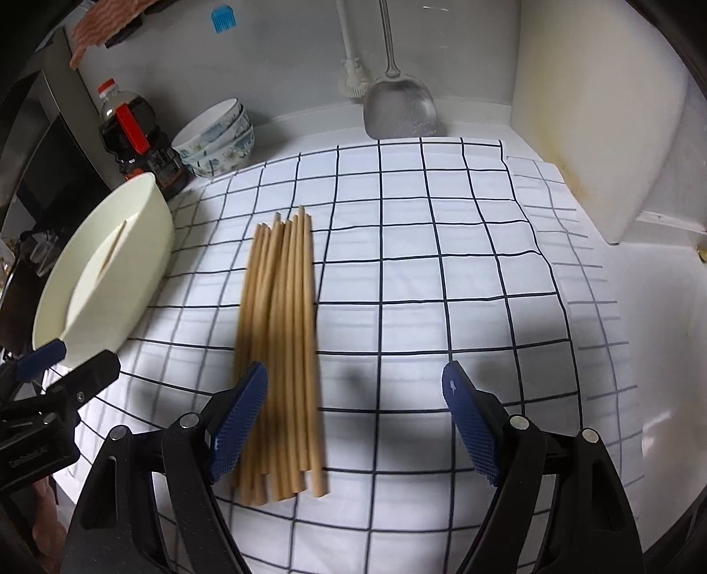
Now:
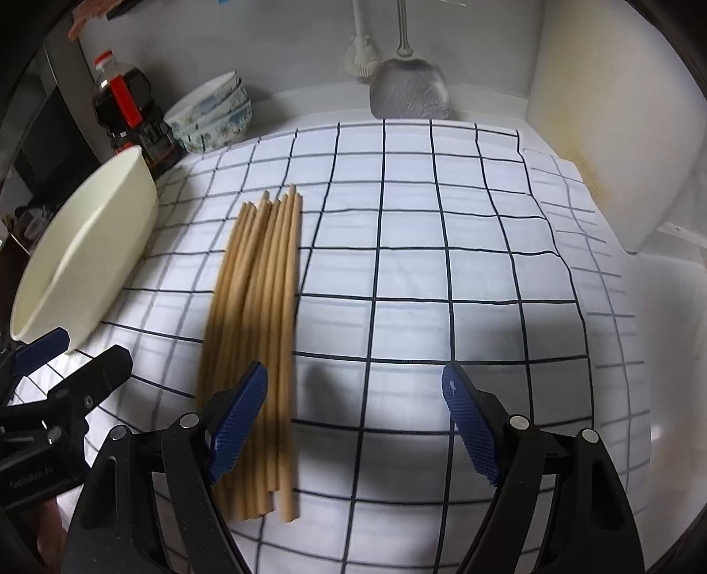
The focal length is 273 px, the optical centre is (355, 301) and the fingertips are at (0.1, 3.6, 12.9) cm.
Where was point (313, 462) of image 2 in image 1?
[339, 442]
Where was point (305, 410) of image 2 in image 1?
[329, 399]
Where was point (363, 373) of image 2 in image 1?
[375, 365]
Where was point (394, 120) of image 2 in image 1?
[387, 140]
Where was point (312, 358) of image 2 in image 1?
[332, 356]
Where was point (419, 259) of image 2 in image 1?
[416, 266]
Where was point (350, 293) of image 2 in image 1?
[360, 300]
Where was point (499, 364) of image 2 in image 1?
[492, 350]
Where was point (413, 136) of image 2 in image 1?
[406, 154]
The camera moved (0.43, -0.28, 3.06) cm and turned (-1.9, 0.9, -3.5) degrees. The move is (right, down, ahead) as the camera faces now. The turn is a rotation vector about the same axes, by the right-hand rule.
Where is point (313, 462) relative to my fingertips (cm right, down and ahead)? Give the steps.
In image 1: (339, 442)
Lens distortion: too large to triangulate
Depth ≈ 12.3 cm
Right of the camera ≈ -2.2 cm
Down from the camera ≈ 8.4 cm
From the fingertips = (right, down, depth) − fingertips = (-2.2, 8.4, 12.3) − (0.1, 3.6, 12.9) = (-2.3, 4.8, -0.6) cm
Between the fingers? no
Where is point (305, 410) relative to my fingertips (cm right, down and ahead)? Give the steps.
In image 1: (329, 399)
Lens distortion: small
With the camera's turn undone = (329, 399) rotated by (1.9, -0.9, 3.5) degrees = (319, 387)
Parallax in y = 387 − 410 = -23 px
Pixels from centre = 387 − 301 = 86 px
Depth = (focal length × move down − pixels from centre × move ahead) / parallax = (273 × (-0.28) − 86 × 3.06) / (-23) = (-76.44 − 263.16) / (-23) = -339.6 / (-23) = 14.8 cm
Right of the camera ≈ -2.9 cm
Down from the camera ≈ 6.3 cm
From the fingertips = (right, down, depth) − fingertips = (-2.9, 6.3, 14.8) − (0.1, 3.6, 12.9) = (-3.0, 2.7, 1.9) cm
Between the fingers? no
